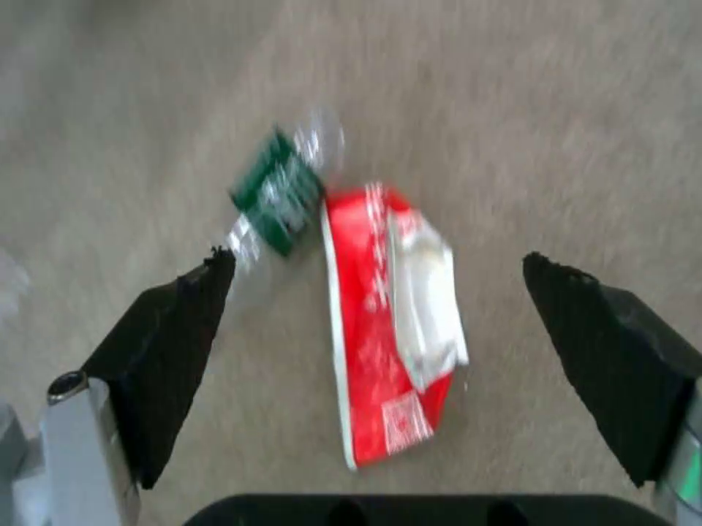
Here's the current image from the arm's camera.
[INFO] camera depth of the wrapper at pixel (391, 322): 26 cm
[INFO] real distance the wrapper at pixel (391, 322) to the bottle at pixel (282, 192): 11 cm
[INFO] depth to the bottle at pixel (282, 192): 27 cm
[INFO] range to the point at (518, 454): 26 cm
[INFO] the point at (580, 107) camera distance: 31 cm
